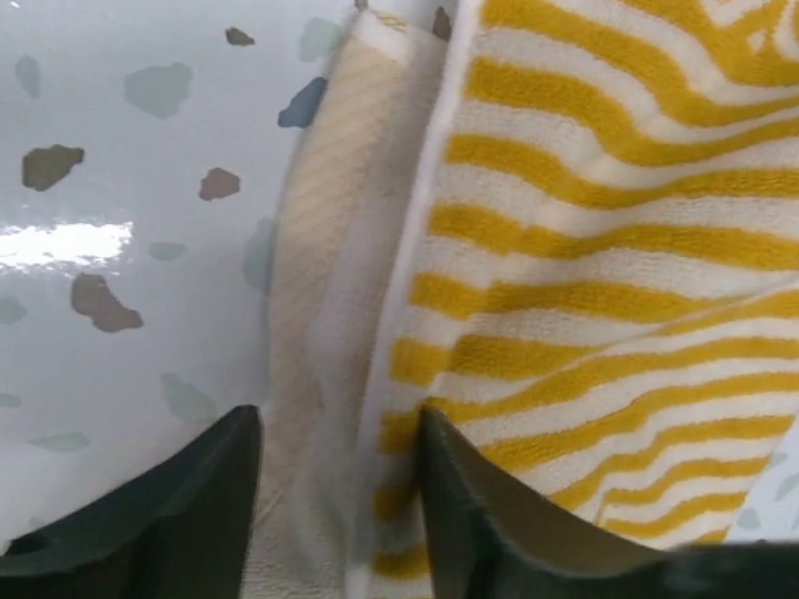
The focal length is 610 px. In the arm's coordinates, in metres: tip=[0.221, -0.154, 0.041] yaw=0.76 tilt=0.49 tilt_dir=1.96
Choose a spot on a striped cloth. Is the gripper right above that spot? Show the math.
Striped cloth: pixel (627, 281)
Where the gripper would land: (333, 408)
Offset right in the picture ~ 0.075 m
Offset up in the picture ~ 0.029 m
Picture right, in the arm's axes = (cos(yaw), sin(yaw)) = (cos(0.76), sin(0.76)) = (0.725, 0.689)
Picture up, in the arm's axes = (-sin(yaw), cos(yaw)) = (-0.689, 0.725)
Move = offset right * picture right + offset up * picture up = 0.075 * (0.725, 0.689) + 0.029 * (-0.689, 0.725) = (0.034, 0.073) m
New position = tip + move = (0.221, -0.154) + (0.034, 0.073) = (0.255, -0.081) m
Distance to move = sqrt(0.034**2 + 0.073**2) = 0.081 m
Lined up (within 0.02 m)? 0.081 >= 0.02, so no
